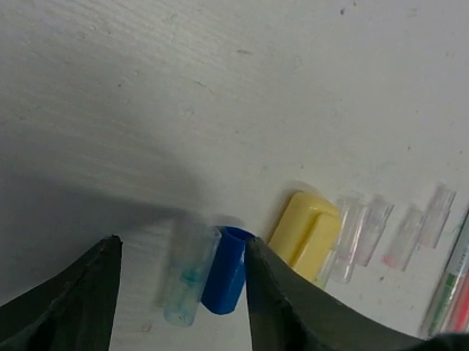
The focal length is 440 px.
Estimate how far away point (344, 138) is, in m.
0.187
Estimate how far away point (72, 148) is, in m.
0.133
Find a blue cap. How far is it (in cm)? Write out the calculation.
Position in the image: (225, 272)
Edge pixels: (216, 313), (239, 228)
Apparent size = sqrt((239 - 216)^2 + (313 - 228)^2) = 88 px
Actual size ≈ 3.3 cm
Distance = focal length * actual size / apparent size = 440 * 3.3 / 88 = 16.5 cm
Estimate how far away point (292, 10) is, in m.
0.154
